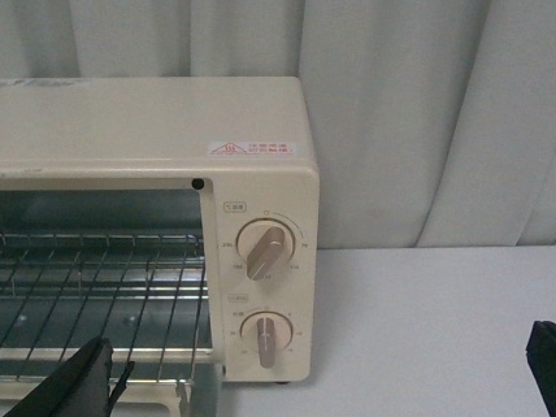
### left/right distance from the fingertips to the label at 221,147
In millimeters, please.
I'd say 32 millimeters to the left.

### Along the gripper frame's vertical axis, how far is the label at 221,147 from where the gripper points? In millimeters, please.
Go 51 millimeters down.

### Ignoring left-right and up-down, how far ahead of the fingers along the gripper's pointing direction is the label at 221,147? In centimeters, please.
22.9 centimeters or so.

